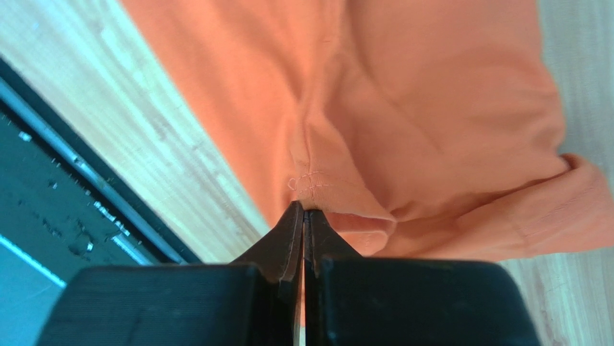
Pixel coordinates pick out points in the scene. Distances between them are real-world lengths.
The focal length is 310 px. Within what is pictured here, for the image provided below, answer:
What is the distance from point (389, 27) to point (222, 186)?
0.160 m

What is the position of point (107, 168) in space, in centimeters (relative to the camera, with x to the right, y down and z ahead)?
(-17.1, -0.3, 26.8)

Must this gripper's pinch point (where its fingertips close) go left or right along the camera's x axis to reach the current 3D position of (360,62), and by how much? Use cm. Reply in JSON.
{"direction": "right", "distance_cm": 3.4}

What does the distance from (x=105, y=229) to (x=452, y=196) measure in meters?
0.290

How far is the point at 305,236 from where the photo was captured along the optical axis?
0.323 ft

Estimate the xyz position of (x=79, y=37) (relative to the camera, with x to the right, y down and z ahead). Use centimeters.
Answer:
(-14.0, -8.4, 19.1)

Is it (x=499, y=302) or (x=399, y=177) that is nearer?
(x=499, y=302)

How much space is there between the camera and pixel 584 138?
0.190 m

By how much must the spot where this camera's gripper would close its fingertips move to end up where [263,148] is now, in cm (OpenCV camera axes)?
(-2.7, -3.3, 6.5)

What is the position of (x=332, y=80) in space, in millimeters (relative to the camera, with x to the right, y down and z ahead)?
(17, -53, 179)

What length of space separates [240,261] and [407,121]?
14.6 cm

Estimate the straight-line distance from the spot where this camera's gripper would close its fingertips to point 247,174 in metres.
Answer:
0.090

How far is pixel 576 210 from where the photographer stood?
18.7 centimetres

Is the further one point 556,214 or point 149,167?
point 149,167

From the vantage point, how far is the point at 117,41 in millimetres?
190

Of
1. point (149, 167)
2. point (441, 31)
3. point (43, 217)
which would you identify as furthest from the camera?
point (43, 217)

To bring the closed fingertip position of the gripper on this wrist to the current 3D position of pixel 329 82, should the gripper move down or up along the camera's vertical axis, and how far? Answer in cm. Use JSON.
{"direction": "up", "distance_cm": 6.9}

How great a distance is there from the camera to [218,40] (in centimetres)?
18.0

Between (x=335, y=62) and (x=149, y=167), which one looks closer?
(x=335, y=62)

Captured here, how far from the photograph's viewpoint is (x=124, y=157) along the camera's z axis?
0.774ft

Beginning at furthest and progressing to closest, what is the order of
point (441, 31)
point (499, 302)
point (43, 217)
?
point (43, 217)
point (441, 31)
point (499, 302)

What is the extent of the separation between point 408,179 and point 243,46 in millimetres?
133

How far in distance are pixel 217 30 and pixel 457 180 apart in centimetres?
17.6

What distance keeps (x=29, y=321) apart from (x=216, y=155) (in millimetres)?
351

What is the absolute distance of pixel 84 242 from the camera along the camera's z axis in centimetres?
28.3

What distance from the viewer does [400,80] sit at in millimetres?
181

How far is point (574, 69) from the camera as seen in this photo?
0.171m
